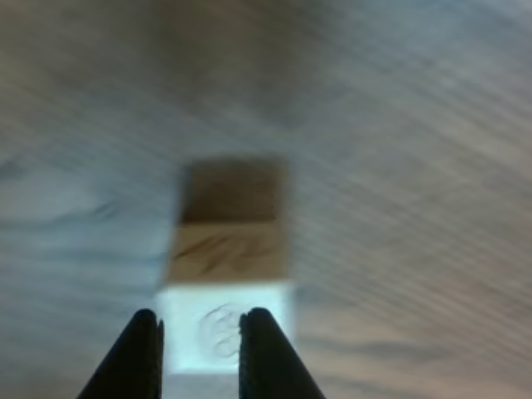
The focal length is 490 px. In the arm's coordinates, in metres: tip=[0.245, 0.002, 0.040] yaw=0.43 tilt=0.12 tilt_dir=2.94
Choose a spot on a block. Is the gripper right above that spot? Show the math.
Block: at (227, 275)
Going straight down, the gripper lands at: (205, 233)
Gap right in the image ≈ 0.006 m
Gap up in the image ≈ -0.005 m
Image right, in the arm's axes = (cos(yaw), sin(yaw)) = (cos(0.43), sin(0.43)) = (0.909, 0.417)
Image up, in the arm's axes = (-sin(yaw), cos(yaw)) = (-0.417, 0.909)
Move = gap right · image right + gap up · image up = 0.006 · (0.909, 0.417) + (-0.005) · (-0.417, 0.909) = (0.008, -0.002) m
Goal = tip + move = (0.245, 0.002) + (0.008, -0.002) = (0.253, 0.000) m
Distance to move = √(0.008² + (-0.002)²) = 0.008 m
Lined up (within 0.02 m)? 0.008 < 0.02, so yes
